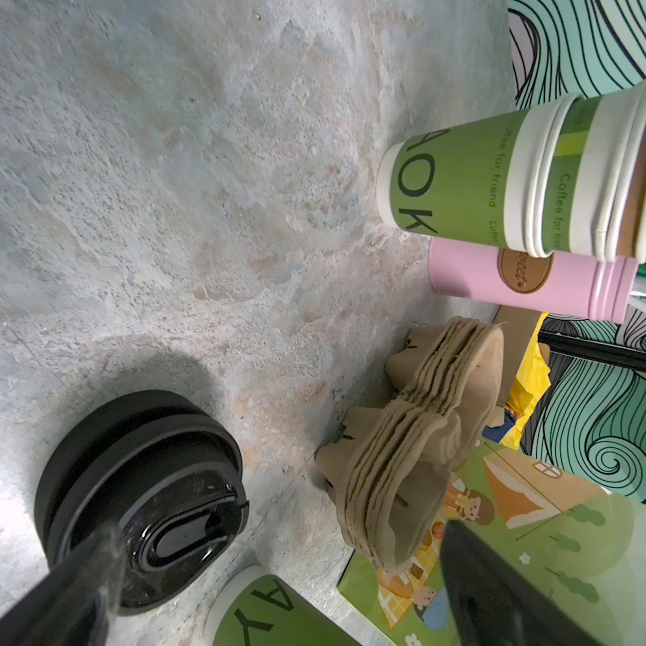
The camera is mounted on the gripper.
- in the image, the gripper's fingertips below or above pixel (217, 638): above
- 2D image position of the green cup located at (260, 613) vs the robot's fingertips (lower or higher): lower
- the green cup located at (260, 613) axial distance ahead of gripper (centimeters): 7.7
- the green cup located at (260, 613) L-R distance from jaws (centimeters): 1.3 to the left
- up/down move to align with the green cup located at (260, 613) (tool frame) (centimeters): 17.9 down
